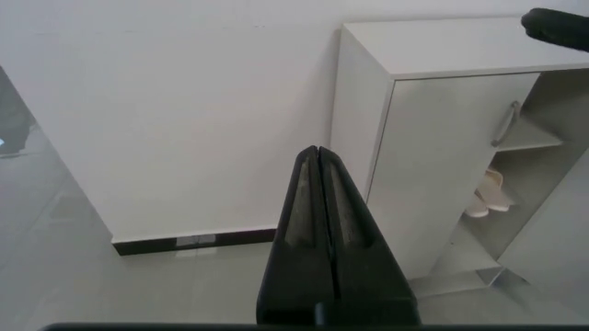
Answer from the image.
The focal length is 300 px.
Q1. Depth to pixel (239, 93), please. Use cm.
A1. 71.0

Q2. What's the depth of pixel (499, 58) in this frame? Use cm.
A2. 49.7

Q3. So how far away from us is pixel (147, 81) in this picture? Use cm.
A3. 66.0

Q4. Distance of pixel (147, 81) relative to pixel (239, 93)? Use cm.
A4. 20.3

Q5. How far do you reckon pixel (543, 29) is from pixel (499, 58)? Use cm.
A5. 17.9

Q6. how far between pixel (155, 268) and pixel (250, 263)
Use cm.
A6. 31.8

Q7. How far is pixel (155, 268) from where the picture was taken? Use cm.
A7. 98.9

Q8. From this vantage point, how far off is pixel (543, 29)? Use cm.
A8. 33.2

